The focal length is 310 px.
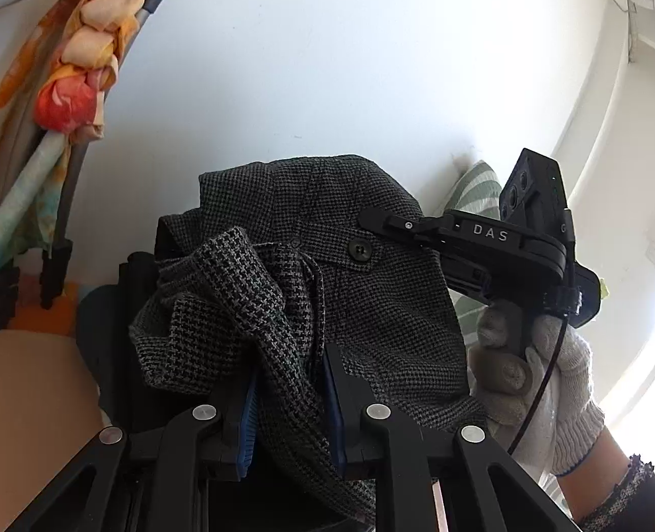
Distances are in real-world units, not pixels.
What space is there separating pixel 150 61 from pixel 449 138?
1.439ft

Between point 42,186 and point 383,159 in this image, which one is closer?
point 42,186

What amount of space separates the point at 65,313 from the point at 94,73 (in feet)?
0.707

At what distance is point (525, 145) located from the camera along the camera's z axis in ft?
2.125

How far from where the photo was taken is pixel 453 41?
0.339 metres

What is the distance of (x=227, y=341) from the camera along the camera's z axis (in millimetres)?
101

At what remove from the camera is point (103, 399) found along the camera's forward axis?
0.455ft

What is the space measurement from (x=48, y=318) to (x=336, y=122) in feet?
1.162

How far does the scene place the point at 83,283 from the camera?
241 mm

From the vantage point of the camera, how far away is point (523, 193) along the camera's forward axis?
188 mm

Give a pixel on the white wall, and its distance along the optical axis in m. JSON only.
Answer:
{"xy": [323, 46], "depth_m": 0.260}

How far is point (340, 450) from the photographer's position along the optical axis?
0.069 meters

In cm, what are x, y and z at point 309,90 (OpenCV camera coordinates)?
(-1.4, -17.9, 28.3)

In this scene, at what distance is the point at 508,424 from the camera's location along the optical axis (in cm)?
16.3

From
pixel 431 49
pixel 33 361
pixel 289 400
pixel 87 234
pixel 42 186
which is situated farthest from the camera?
pixel 431 49

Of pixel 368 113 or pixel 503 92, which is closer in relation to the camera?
pixel 368 113

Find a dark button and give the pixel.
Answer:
(359, 250)

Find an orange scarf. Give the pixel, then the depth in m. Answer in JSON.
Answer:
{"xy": [84, 52], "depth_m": 0.091}

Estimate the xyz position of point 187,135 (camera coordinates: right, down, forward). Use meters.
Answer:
(-0.122, -0.118, 0.241)

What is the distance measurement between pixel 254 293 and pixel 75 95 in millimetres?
140
